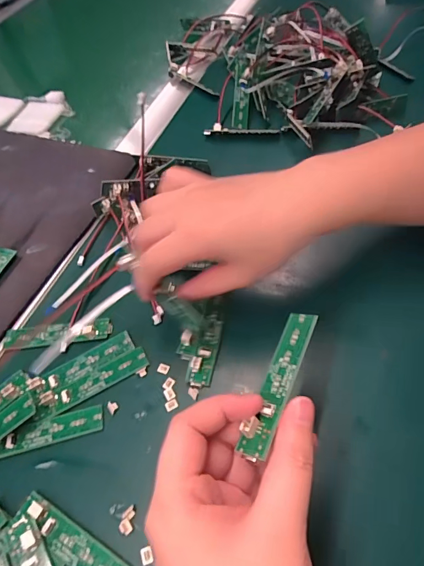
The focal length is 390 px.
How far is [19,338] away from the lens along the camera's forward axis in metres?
0.331

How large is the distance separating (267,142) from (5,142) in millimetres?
314

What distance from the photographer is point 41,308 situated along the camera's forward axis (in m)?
0.344

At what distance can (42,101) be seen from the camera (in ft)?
1.700

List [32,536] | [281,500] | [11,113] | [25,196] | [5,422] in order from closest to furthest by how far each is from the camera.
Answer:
[281,500] → [32,536] → [5,422] → [25,196] → [11,113]

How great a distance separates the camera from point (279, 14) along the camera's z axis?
0.471m

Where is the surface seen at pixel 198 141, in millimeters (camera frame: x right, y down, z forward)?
(-13, -163, 445)

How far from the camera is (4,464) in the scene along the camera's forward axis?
0.909 ft

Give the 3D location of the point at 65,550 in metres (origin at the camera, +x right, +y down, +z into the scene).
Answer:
(-0.082, 0.153, 0.244)

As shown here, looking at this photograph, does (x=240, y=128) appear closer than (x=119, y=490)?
No

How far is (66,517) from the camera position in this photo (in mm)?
254

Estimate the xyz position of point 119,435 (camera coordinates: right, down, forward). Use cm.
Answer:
(-6.1, 10.2, 27.9)

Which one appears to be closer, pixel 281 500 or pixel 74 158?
pixel 281 500

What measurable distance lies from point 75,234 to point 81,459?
0.200 m

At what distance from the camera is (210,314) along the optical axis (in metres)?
0.312

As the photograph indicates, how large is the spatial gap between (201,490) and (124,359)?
153 mm

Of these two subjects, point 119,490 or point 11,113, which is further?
point 11,113

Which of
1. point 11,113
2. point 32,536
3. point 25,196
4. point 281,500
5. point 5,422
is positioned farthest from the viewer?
point 11,113

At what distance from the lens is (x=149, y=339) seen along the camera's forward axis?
315 mm

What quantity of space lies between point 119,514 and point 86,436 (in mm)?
55

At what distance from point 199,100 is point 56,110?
0.184m

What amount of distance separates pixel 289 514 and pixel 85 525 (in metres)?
0.150

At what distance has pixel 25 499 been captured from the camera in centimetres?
26.3
